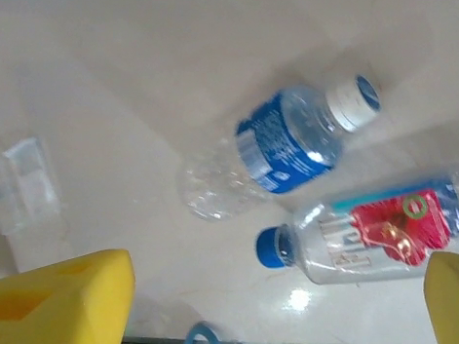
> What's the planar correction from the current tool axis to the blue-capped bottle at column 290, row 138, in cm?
right 0.7 cm, then down 3.4 cm
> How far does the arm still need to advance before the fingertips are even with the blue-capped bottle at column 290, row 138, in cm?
~13.5 cm
